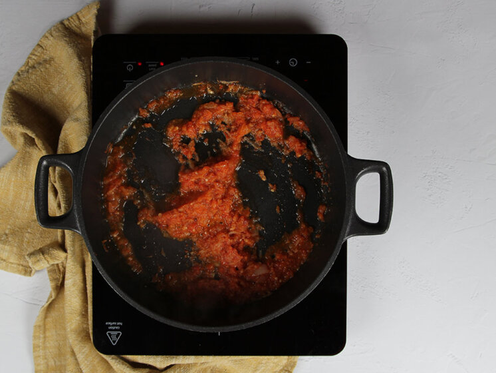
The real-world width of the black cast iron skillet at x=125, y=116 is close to 11.9 inches.
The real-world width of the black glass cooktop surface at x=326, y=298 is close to 11.1 inches.
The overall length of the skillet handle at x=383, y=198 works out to 2.9 inches.
